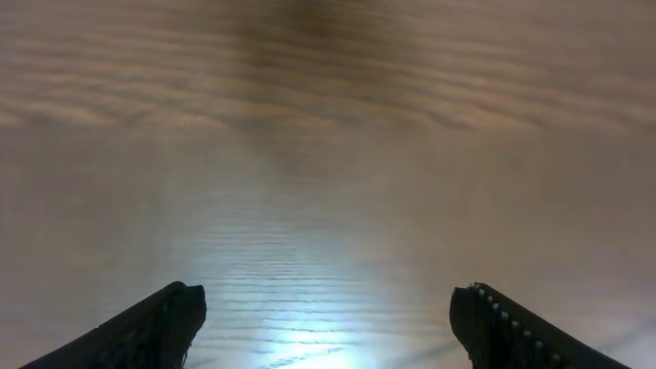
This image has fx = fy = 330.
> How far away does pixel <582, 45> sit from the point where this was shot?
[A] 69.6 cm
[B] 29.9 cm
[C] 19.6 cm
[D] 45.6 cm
B
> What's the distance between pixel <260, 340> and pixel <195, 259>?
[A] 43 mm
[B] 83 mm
B
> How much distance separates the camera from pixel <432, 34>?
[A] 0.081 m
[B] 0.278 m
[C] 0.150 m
B
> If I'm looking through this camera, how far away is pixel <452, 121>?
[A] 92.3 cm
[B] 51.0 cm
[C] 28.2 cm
C
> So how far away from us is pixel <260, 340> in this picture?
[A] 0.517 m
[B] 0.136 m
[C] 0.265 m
C
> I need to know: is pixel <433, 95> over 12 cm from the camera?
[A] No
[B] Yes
B
